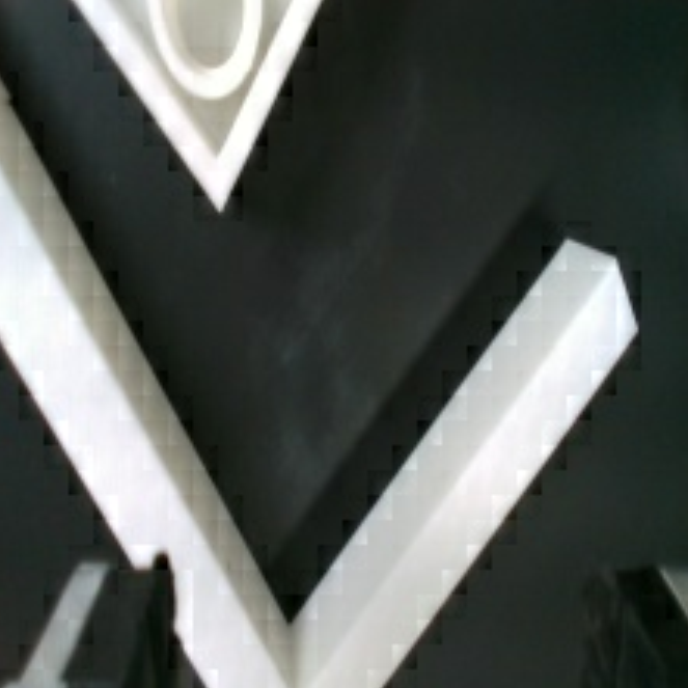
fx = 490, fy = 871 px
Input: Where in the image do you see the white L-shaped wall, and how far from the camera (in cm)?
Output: <493, 387>, 19.5 centimetres
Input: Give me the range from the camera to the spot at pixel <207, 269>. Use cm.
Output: 18.4 centimetres
